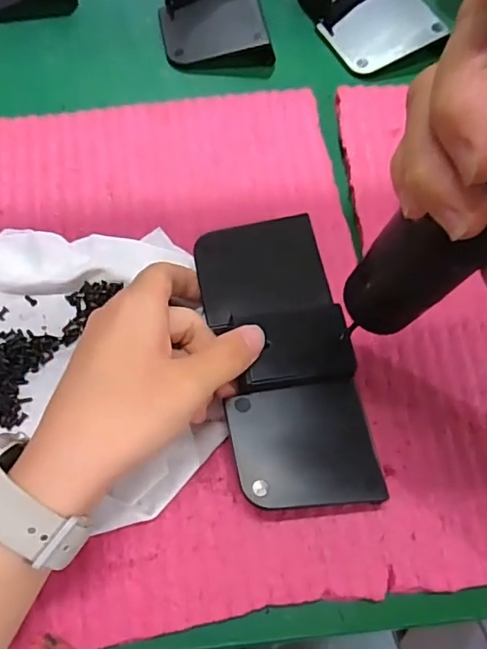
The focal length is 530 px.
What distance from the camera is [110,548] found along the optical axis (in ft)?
0.819

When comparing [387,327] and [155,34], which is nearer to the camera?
[387,327]

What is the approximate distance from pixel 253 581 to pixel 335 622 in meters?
0.047

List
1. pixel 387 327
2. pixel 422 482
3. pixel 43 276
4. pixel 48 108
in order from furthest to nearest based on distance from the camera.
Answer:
pixel 48 108 → pixel 43 276 → pixel 422 482 → pixel 387 327

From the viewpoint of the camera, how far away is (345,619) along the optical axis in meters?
0.249

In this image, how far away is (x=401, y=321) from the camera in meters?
0.232

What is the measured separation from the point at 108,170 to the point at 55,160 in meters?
0.035

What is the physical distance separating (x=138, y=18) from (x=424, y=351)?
31.8cm

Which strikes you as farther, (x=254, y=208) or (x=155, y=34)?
(x=155, y=34)

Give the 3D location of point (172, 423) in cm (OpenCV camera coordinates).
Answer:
(-2.9, 4.1, 21.5)

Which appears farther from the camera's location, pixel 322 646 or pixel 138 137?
pixel 322 646

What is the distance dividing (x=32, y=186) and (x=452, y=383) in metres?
0.279

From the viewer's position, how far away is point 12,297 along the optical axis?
11.90 inches

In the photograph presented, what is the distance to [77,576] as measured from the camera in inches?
9.59

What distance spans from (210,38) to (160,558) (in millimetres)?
347

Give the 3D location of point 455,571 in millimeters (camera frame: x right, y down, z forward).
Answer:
(106, 123, 255)

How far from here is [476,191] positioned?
0.153 m

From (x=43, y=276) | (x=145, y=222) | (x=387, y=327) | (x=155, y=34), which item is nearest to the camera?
(x=387, y=327)

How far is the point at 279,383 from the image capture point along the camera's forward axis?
0.873 ft

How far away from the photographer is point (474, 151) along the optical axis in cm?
14.1

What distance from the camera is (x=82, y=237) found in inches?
12.95

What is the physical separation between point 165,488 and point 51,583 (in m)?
0.072

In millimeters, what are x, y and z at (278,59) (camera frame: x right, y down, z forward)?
(24, -185, 415)
